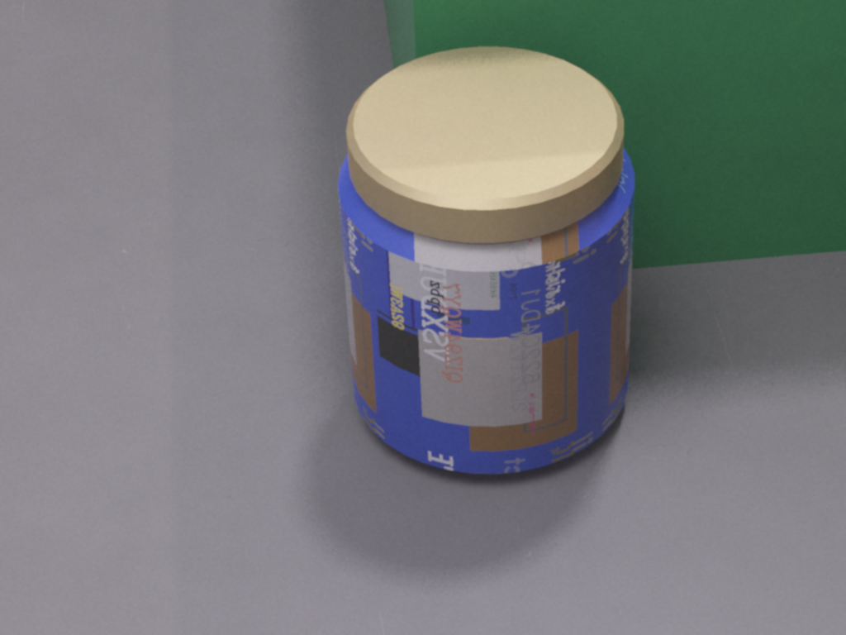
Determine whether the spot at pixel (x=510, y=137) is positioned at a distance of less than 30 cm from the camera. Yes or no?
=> no
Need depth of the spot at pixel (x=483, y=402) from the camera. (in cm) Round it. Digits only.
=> 63
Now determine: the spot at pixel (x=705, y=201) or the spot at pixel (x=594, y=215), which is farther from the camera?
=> spot at pixel (x=705, y=201)
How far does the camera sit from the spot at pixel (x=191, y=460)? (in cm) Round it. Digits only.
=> 67
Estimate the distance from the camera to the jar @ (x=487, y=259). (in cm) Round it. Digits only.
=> 60
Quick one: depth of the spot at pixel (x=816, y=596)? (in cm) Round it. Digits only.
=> 62
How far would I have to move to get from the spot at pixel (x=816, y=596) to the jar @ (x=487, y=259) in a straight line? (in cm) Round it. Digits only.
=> 13
